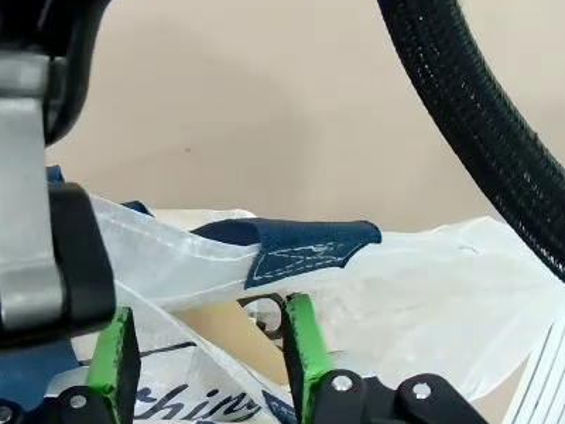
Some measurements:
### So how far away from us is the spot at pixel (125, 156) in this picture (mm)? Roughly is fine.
Roughly 406 millimeters

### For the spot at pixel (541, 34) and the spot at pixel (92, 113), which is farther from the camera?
The spot at pixel (541, 34)

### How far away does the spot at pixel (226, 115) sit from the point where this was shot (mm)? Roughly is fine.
Roughly 431 millimeters

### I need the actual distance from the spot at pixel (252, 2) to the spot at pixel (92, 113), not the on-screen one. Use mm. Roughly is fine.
Roughly 183 millimeters

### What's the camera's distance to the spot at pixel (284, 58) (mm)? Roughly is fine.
Roughly 452 millimeters

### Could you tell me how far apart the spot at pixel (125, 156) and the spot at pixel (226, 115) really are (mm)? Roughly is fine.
Roughly 94 millimeters

